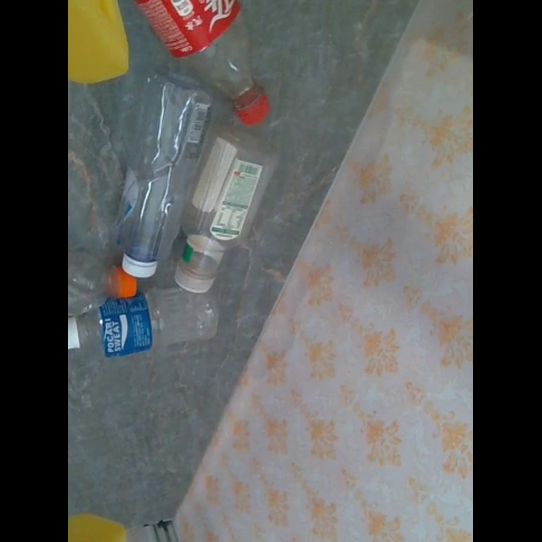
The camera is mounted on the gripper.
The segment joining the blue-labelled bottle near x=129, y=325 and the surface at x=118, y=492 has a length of 405 millimeters.
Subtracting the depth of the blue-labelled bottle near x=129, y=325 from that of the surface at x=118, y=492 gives 252 millimeters.
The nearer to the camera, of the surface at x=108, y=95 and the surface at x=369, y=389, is the surface at x=108, y=95.
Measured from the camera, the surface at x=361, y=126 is 492 millimeters away.
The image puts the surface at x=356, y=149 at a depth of 502 millimeters.
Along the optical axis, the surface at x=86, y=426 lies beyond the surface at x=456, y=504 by 183 millimeters.
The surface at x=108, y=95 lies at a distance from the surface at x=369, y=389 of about 378 millimeters.
